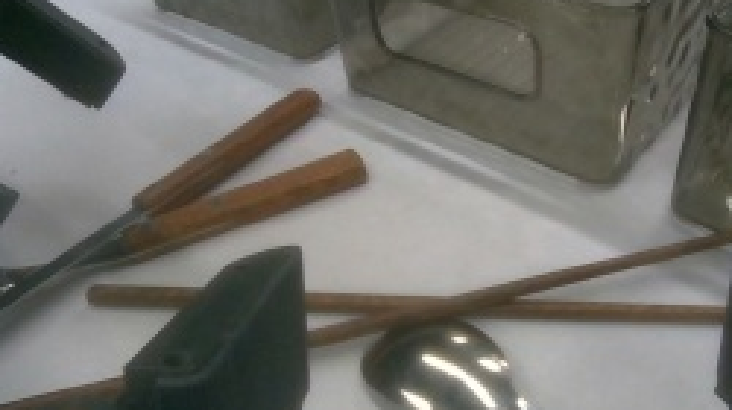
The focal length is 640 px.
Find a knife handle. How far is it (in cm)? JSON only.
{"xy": [191, 180], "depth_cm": 26.6}
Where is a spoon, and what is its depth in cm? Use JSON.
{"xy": [431, 367], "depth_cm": 20.3}
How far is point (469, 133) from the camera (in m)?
0.283
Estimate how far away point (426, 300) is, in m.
0.221
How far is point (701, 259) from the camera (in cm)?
22.8
